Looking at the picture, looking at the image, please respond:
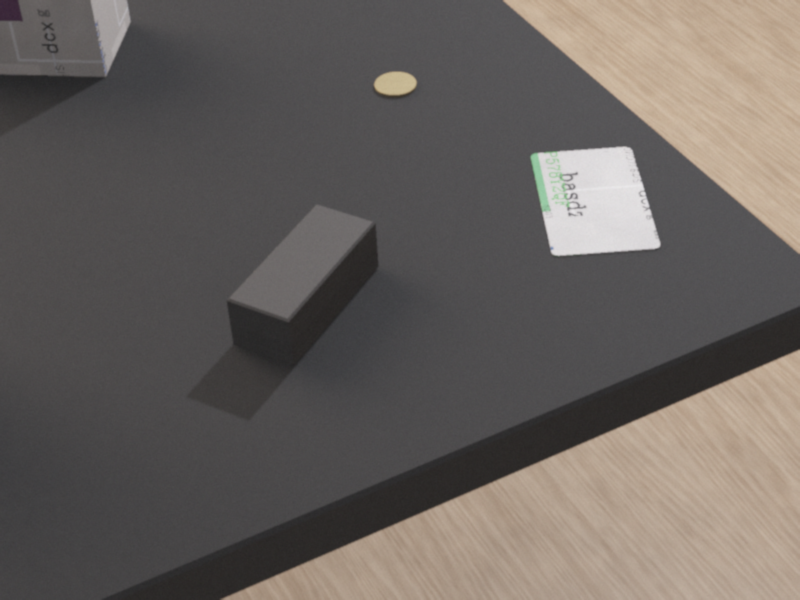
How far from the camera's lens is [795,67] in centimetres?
226.3

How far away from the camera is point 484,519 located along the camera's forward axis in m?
1.641

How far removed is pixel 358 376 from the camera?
0.708 metres

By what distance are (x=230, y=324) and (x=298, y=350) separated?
34 millimetres

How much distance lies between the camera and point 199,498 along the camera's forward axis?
2.154 ft

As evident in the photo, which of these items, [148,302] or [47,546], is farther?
[148,302]

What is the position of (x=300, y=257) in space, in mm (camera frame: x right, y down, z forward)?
(-47, -20, 728)

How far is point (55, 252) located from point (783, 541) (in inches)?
40.64

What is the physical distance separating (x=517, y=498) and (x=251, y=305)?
999 millimetres

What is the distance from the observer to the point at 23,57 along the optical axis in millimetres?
903

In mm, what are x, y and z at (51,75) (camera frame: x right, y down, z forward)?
(-204, -131, 910)

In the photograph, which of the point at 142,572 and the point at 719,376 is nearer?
the point at 142,572

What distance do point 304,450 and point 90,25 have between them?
0.333m

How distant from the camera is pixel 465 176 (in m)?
0.819

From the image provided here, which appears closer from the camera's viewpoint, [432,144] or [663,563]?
[432,144]

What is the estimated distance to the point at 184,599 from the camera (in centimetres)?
64.0

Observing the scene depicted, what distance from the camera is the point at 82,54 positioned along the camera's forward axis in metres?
0.897
